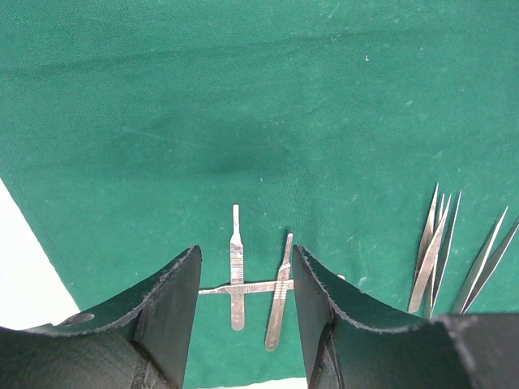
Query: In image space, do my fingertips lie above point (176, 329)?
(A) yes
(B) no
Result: (A) yes
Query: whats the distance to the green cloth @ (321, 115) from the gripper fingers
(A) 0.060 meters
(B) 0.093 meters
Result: (B) 0.093 meters
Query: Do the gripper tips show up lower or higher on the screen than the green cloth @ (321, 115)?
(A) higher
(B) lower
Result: (B) lower
